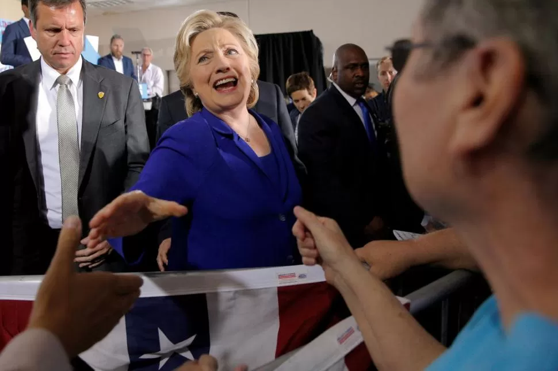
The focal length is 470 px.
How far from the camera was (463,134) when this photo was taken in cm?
43

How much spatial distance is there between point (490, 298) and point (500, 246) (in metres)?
0.22

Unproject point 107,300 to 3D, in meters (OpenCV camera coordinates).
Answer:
(-0.28, 0.19, 0.77)

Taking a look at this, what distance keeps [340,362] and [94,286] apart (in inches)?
19.8

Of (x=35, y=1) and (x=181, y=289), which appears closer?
(x=181, y=289)

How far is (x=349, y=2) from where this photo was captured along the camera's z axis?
29.1ft

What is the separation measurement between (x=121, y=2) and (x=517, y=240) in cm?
1087

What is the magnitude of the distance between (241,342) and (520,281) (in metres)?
0.78

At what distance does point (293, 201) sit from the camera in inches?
57.7

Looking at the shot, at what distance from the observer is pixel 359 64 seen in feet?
10.2

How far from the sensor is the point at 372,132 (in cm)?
286

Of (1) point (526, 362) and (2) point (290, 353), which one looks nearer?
(1) point (526, 362)

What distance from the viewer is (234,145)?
4.64ft

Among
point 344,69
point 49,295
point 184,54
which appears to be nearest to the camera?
point 49,295

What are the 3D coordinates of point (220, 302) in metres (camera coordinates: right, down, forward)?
(-0.14, 0.28, 1.11)

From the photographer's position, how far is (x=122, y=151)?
2.11 metres

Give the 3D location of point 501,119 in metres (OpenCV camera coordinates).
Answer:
(0.19, -0.06, 0.40)

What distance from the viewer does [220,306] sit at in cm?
111

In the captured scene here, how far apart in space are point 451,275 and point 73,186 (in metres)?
1.59

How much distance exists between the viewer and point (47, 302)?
0.63 meters

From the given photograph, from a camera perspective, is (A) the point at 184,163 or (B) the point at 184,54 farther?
(B) the point at 184,54

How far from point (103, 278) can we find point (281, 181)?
0.77 m

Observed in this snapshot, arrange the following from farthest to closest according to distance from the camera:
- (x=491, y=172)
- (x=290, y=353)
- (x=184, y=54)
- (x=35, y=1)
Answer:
(x=35, y=1) > (x=184, y=54) > (x=290, y=353) > (x=491, y=172)
